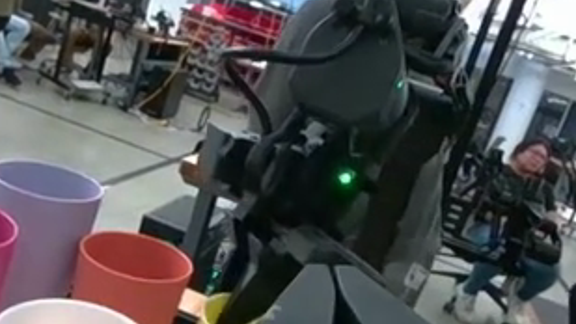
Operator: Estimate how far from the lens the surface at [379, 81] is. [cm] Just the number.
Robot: 30.8
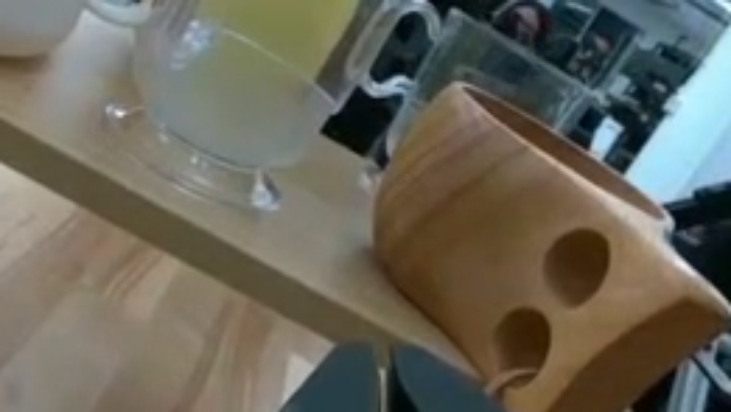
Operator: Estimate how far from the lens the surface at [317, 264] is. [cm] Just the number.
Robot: 28.8
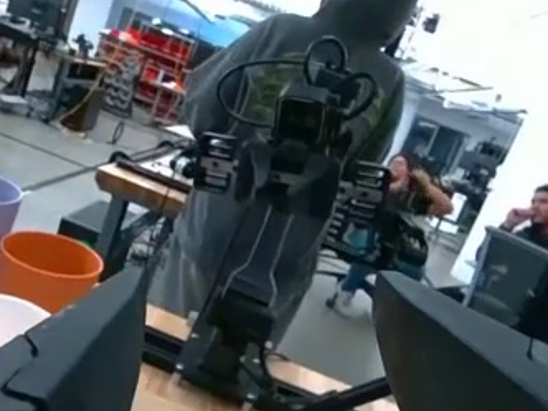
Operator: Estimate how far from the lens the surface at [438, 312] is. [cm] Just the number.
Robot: 8.8
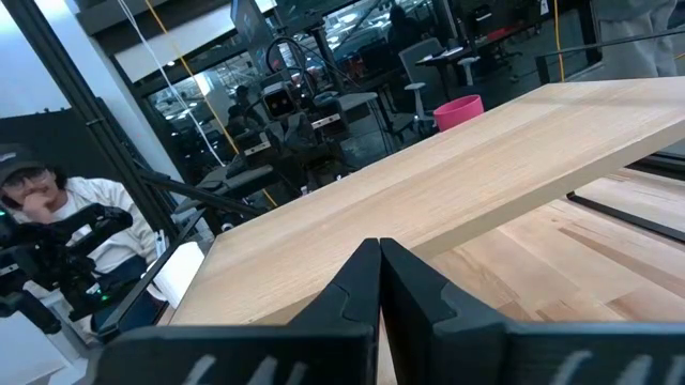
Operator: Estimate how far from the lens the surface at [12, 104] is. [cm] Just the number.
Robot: 293.3
